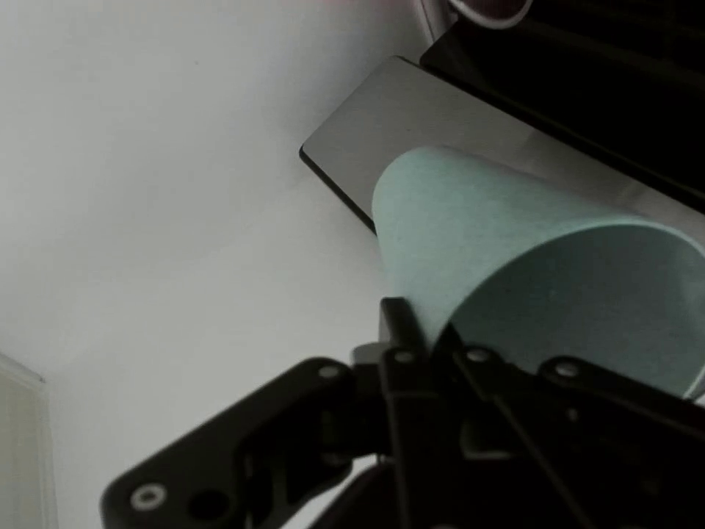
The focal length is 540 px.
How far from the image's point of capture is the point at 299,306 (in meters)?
0.73

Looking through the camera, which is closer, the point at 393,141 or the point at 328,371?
the point at 328,371

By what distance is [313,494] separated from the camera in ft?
0.38

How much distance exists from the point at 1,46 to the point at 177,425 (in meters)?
0.48

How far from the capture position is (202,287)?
80.2 cm

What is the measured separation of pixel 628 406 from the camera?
111 mm

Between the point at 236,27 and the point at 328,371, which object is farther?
the point at 236,27

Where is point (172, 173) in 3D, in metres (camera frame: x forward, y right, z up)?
(0.719, -0.245, 0.124)

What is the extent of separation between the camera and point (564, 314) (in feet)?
0.69

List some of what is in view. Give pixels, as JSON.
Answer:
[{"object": "cup", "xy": [473, 213]}]

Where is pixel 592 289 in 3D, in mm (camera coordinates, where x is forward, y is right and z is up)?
(200, 86, -9)

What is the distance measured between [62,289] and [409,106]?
20.99 inches

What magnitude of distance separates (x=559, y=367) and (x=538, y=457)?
1.57 inches

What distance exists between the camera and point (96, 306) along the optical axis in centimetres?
77.5

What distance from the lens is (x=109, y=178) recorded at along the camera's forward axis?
0.68 metres

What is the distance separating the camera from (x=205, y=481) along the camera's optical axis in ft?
0.28

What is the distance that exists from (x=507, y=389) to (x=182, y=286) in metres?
0.76

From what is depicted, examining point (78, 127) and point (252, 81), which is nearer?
point (78, 127)
